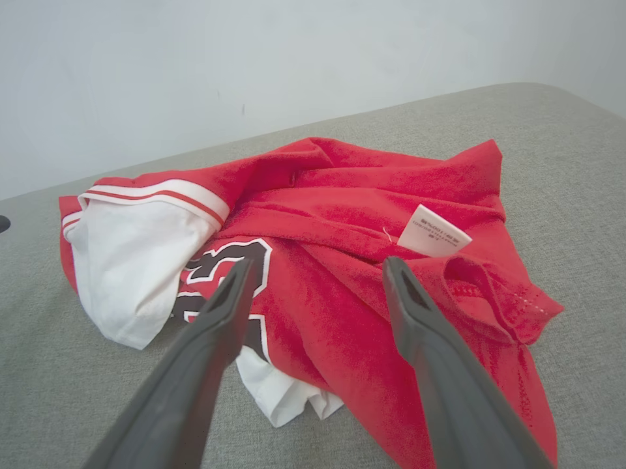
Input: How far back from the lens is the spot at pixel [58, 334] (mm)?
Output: 243
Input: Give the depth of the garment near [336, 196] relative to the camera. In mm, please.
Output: 204
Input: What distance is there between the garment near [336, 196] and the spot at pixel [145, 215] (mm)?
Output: 125
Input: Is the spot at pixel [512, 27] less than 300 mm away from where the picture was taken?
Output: nope
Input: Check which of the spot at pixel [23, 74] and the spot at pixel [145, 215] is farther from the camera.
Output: spot at pixel [23, 74]
